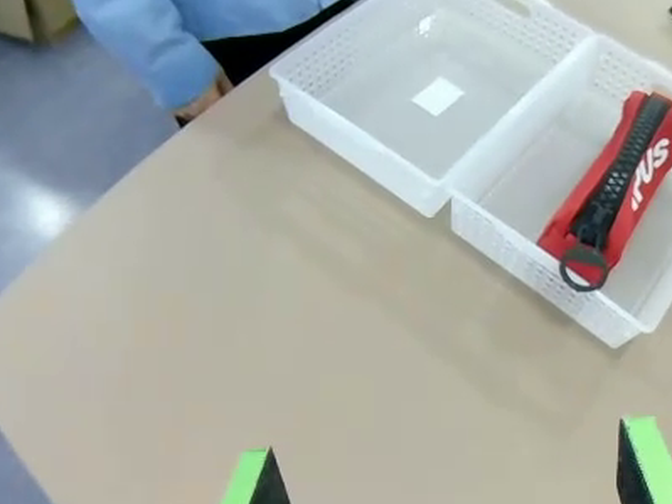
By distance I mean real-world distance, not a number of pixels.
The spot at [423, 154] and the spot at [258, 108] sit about 19.0 cm from each other.
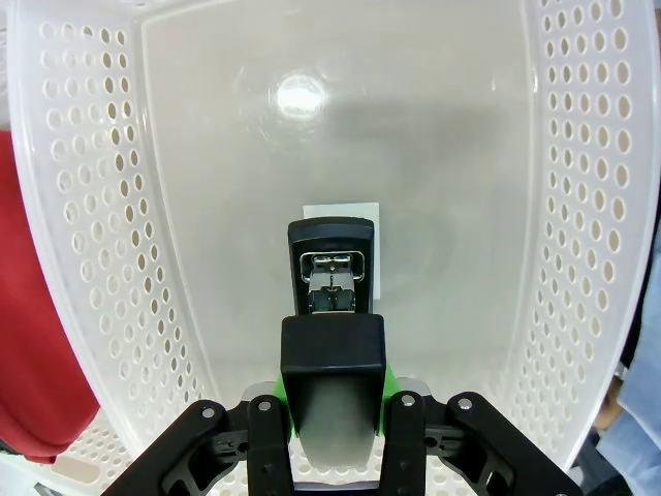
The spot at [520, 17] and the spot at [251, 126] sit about 13.5 cm from each other.
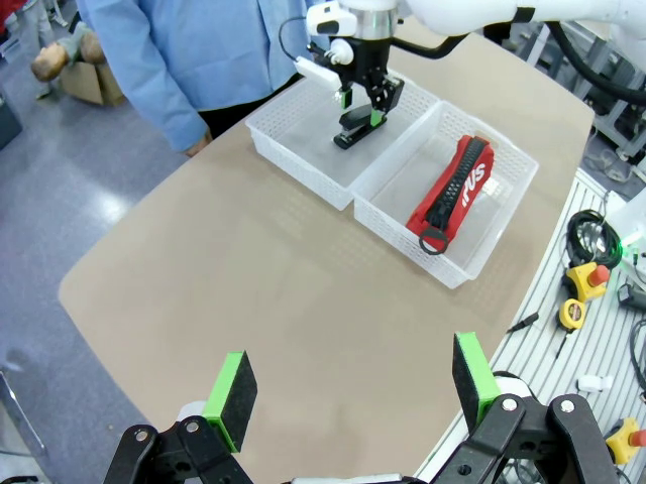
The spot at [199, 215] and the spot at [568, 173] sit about 75.1 cm from each other.
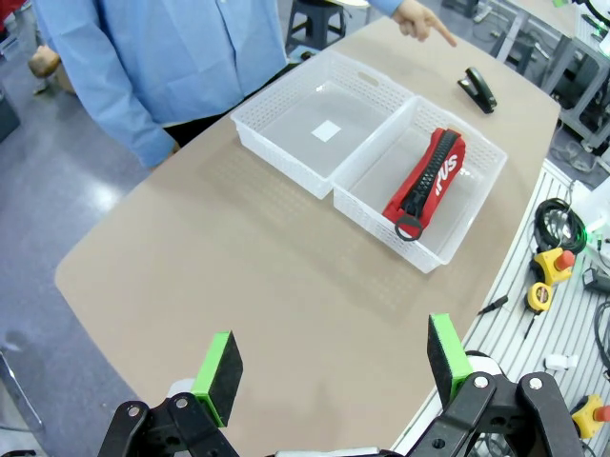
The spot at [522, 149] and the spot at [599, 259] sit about 38.2 cm from each other.
